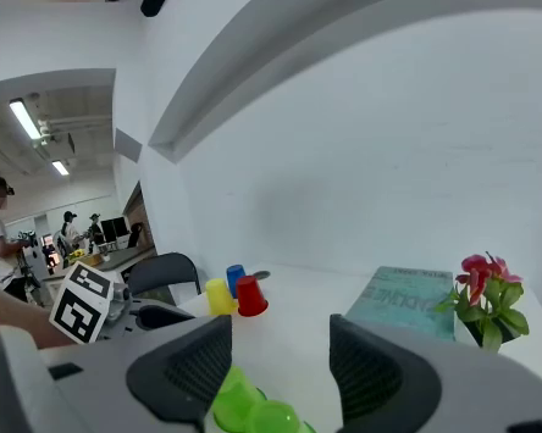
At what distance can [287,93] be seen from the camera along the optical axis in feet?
1.561

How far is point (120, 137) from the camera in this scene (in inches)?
38.65

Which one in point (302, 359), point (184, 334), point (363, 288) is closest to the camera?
point (184, 334)

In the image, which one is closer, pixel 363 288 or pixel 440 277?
pixel 440 277

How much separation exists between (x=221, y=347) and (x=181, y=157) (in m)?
1.193

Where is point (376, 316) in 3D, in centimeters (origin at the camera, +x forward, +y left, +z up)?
(24.7, -17.0, -16.1)

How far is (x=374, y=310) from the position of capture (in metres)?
0.264

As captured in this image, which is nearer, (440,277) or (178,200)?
(440,277)

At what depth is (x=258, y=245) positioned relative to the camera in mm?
718

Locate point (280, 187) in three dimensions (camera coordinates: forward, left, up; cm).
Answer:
(57.2, -2.8, 9.2)

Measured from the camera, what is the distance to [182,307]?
46.6 centimetres

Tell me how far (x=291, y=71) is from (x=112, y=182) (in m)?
5.935

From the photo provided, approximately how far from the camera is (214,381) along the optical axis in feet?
0.216

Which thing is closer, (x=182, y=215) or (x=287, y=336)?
(x=287, y=336)

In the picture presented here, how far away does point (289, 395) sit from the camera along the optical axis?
18.1 cm

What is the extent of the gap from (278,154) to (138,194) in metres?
2.767

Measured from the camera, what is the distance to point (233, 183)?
735 mm

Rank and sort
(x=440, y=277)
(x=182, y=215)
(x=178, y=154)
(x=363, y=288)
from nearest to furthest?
(x=440, y=277), (x=363, y=288), (x=178, y=154), (x=182, y=215)

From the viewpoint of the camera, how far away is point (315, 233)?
52.0cm

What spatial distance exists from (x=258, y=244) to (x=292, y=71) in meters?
0.595

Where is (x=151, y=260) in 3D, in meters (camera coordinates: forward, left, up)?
(1.002, 0.727, -0.259)

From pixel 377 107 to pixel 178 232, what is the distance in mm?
1216

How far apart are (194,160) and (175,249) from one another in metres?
0.597
